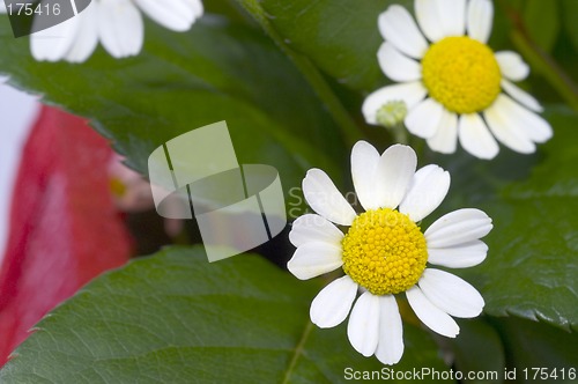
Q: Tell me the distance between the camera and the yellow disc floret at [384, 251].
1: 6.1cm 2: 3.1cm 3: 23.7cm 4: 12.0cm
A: 4
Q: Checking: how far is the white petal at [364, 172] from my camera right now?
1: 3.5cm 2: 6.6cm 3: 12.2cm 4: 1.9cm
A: 3
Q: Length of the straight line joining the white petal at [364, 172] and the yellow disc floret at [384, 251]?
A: 0.8cm
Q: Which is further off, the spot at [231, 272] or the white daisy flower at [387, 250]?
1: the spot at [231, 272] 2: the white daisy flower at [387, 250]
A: 1
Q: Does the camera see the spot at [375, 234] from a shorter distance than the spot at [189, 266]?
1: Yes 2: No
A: 1
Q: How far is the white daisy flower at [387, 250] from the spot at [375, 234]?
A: 0.2cm
